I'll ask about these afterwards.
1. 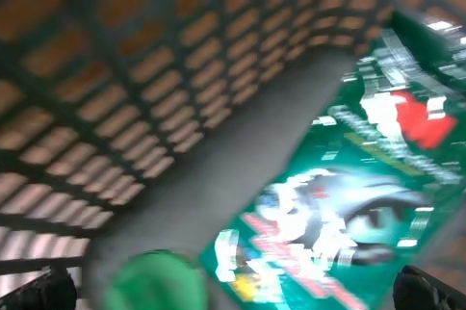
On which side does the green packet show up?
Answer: right
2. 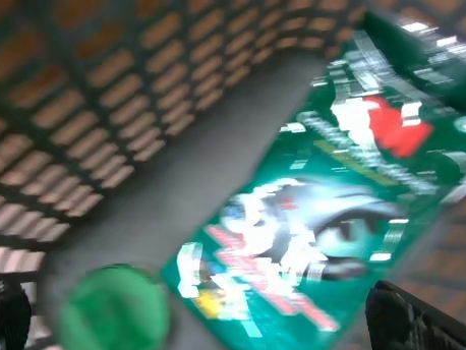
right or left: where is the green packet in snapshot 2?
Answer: right
